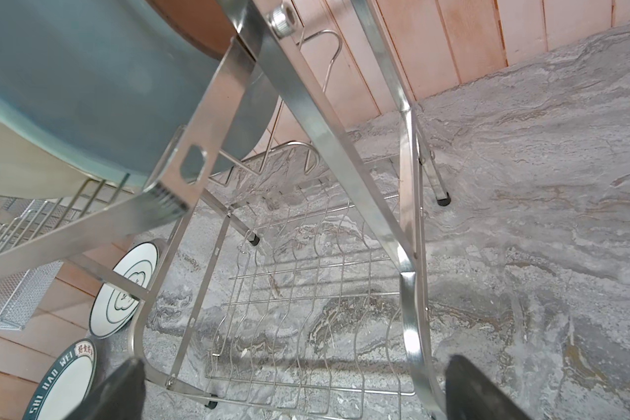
Still short of the dish rack at x=381, y=380 after the jaws advance 40 centimeters straight ahead? Yes or no?
No.
Move the end effector until it points at the dish rack at x=381, y=380 — how far in each direction, sideways and vertical? Answer in cm. No need to be exact. Leave out the unit. Use signs: + is right and up.
+9, -23
